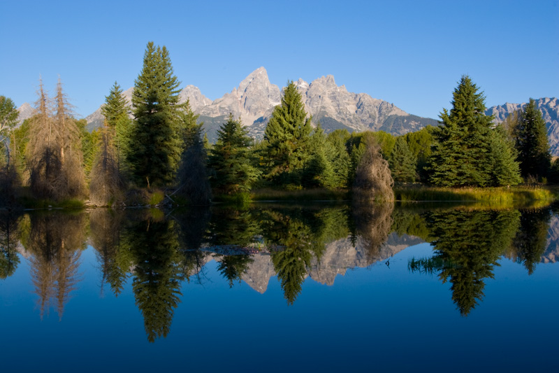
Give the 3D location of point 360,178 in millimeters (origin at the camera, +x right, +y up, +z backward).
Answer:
(6522, 678, -34344)

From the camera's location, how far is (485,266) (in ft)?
30.9

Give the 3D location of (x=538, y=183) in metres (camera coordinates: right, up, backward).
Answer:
(29.53, 0.40, -48.47)

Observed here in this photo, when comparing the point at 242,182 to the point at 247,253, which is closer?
the point at 247,253

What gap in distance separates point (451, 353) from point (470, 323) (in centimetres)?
125

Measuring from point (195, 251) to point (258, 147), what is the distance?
2369 inches

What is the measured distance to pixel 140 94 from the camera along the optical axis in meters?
44.3

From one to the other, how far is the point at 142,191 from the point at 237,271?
22749mm

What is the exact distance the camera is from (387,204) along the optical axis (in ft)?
106

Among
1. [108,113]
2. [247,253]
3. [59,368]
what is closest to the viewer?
[59,368]

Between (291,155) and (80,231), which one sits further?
(291,155)

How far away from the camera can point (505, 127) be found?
64.6 meters

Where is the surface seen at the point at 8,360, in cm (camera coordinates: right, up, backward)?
(-312, -199, -489)

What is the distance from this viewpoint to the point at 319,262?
10070 millimetres

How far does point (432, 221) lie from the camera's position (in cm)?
1903

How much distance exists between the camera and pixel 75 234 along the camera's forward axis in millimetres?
15023

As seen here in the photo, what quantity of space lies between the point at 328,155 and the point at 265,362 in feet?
168

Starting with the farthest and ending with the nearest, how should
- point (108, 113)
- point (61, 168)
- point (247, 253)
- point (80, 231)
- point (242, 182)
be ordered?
1. point (108, 113)
2. point (242, 182)
3. point (61, 168)
4. point (80, 231)
5. point (247, 253)

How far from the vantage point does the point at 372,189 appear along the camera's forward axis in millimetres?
33906

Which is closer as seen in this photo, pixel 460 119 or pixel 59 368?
pixel 59 368

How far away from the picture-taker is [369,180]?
33719 mm

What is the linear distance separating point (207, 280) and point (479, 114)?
133ft

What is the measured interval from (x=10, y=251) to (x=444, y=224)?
50.9 feet
